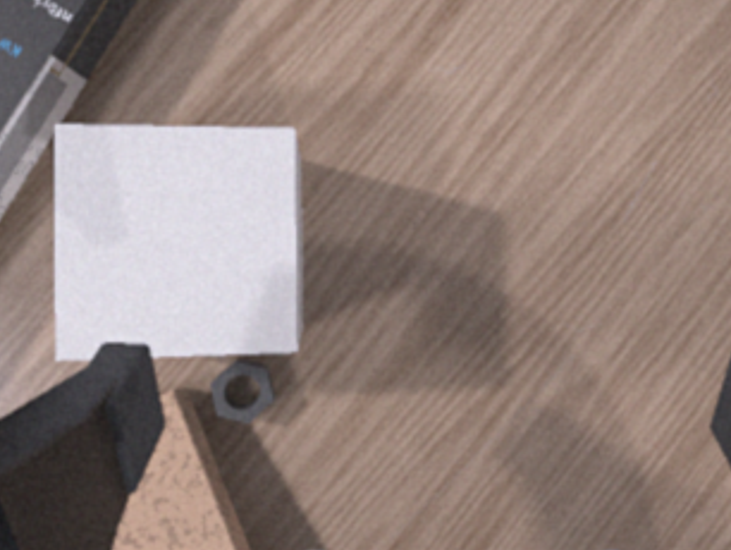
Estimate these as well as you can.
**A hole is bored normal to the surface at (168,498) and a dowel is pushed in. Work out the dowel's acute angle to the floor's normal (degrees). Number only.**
9

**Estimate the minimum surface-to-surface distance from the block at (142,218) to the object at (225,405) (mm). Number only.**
8

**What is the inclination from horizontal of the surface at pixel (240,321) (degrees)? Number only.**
0

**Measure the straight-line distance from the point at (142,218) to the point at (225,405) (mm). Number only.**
68

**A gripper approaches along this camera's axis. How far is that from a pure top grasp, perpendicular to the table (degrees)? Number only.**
4

